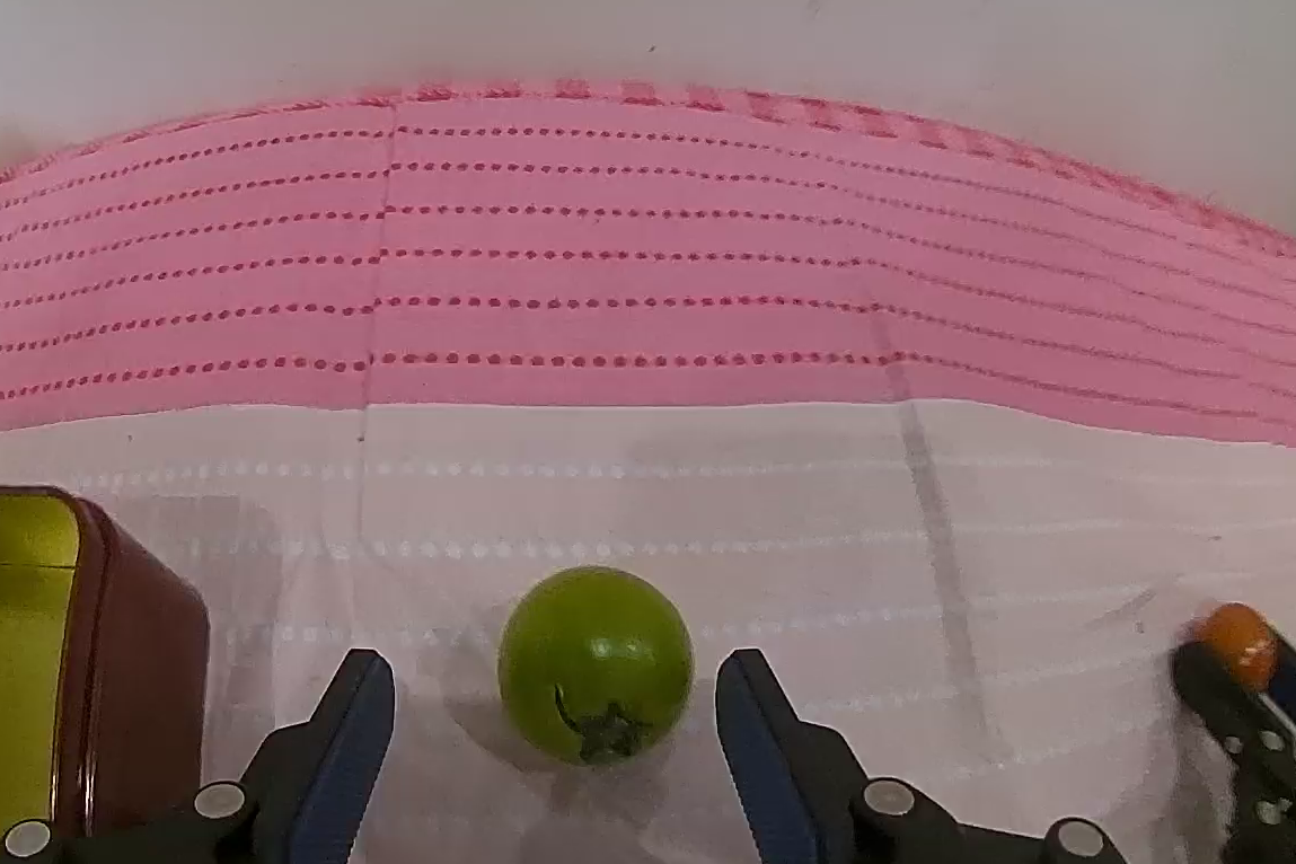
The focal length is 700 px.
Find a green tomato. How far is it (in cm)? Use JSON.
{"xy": [597, 657], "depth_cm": 11.3}
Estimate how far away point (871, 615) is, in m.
0.152
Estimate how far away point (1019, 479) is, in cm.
16.9
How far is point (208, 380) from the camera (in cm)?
17.4
